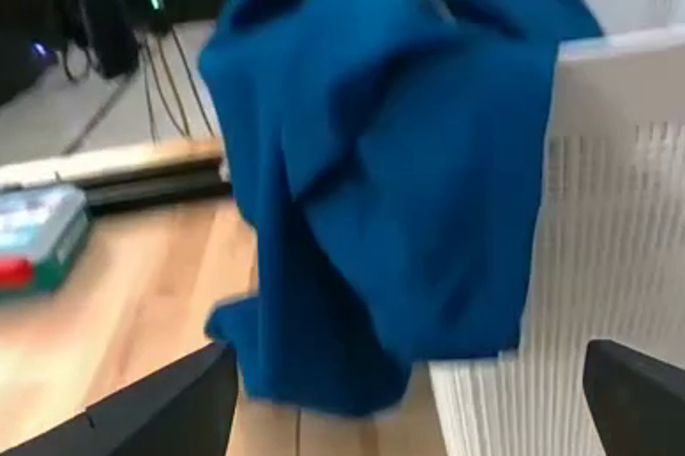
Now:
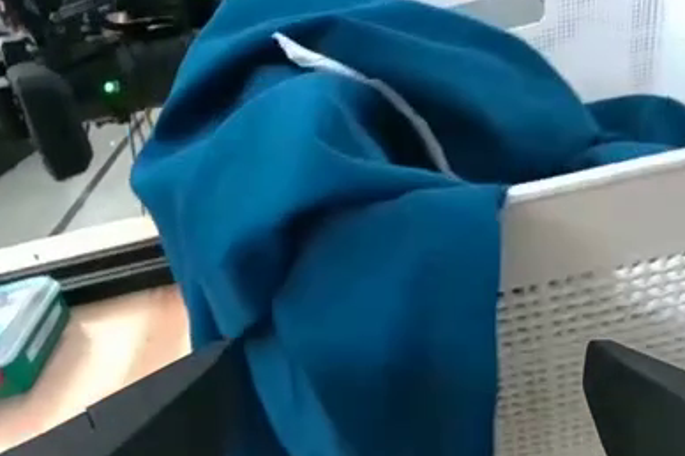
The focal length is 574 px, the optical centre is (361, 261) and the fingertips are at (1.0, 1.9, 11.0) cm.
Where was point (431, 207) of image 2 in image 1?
[499, 58]
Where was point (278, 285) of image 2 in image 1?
[363, 126]
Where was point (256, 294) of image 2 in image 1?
[346, 129]
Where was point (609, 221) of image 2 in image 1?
[634, 88]
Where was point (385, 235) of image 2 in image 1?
[462, 81]
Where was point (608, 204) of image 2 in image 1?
[634, 71]
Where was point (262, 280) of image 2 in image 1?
[353, 116]
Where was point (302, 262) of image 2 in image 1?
[389, 102]
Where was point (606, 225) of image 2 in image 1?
[630, 91]
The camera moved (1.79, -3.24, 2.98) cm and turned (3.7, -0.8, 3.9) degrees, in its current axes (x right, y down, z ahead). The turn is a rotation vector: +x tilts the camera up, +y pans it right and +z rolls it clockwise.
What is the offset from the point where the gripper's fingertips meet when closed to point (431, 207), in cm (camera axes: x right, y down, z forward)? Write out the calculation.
In image 1: (499, 58)
Lens distortion: small
Without the rotation = (499, 58) rotated by (-3.7, 0.8, -3.9) degrees = (492, 89)
Shift in y = 89 - 207 = -118 px
Pixels from centre = 89 - 261 = -172 px
Depth = (focal length × move down - pixels from centre × move ahead) / shift = (574 × (-3.24) - (-172) × 2.98) / (-118) = (-1859.76 - (-512.56)) / (-118) = -1347.2 / (-118) = 11.4 cm
Right of the camera = (x - centre x) × depth / focal length = (431 - 361) × 11.4 / 574 = 1.4 cm
Down from the camera = (y - centre y) × depth / focal length = (207 - 261) × 11.4 / 574 = -1.1 cm
From the fingertips = (right, down, depth) - fingertips = (1.4, -1.1, 11.4) - (1.0, 1.9, 11.0) = (0.4, -3.0, 0.4) cm
Between the fingers? no
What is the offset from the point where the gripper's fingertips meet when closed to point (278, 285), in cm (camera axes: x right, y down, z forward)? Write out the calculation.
In image 1: (363, 126)
Lens distortion: small
Without the rotation = (363, 126) rotated by (-3.7, 0.8, -3.9) degrees = (363, 164)
Shift in y = 164 - 285 = -121 px
Pixels from centre = 164 - 261 = -97 px
Depth = (focal length × move down - pixels from centre × move ahead) / shift = (574 × (-3.24) - (-97) × 2.98) / (-121) = (-1859.76 - (-289.06)) / (-121) = -1570.7 / (-121) = 13.0 cm
Right of the camera = (x - centre x) × depth / focal length = (278 - 361) × 13.0 / 574 = -1.9 cm
Down from the camera = (y - centre y) × depth / focal length = (285 - 261) × 13.0 / 574 = 0.5 cm
From the fingertips = (right, down, depth) - fingertips = (-1.9, 0.5, 13.0) - (1.0, 1.9, 11.0) = (-2.9, -1.4, 2.0) cm
Between the fingers? no
